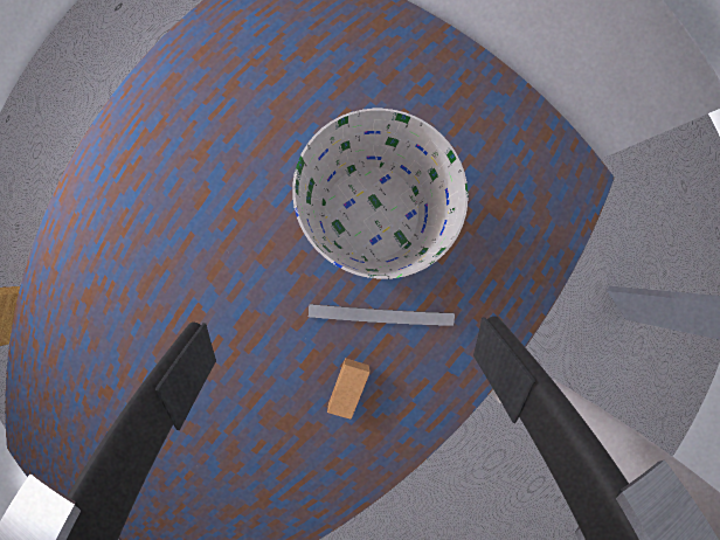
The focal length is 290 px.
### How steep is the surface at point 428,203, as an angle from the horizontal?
77°

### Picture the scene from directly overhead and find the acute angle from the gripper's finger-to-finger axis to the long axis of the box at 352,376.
70°

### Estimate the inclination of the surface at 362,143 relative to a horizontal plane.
82°

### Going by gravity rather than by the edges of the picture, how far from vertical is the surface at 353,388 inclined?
90°

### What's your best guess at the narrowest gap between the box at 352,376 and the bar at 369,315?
5.7 cm

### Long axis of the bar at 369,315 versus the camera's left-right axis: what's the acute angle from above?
4°

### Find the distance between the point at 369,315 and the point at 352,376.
8.9 cm

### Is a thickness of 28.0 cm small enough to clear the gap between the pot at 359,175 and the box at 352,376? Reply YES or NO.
NO

